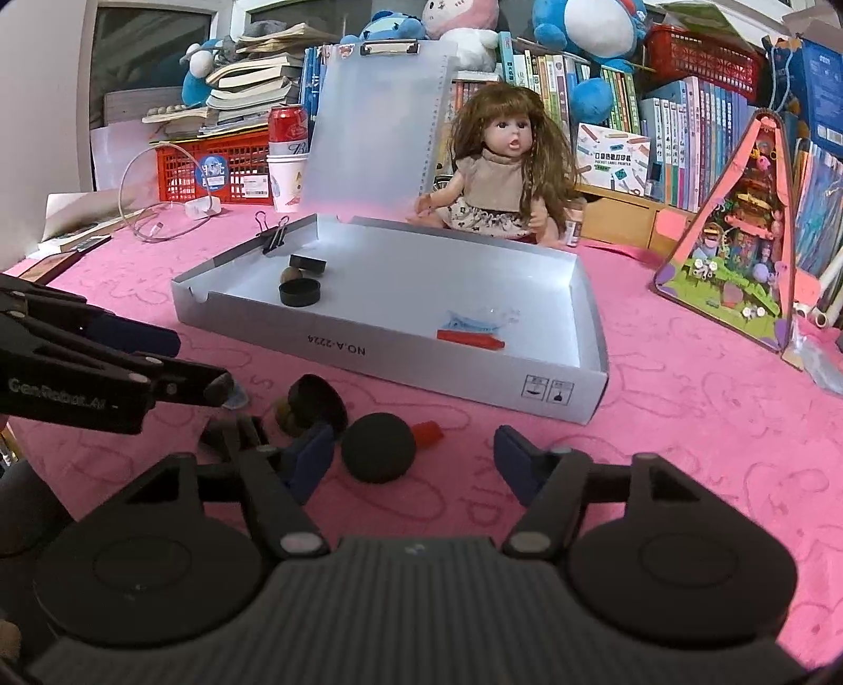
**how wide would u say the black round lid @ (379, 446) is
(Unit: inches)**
about 1.3 inches

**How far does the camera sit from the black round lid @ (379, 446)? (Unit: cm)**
about 16.8 centimetres

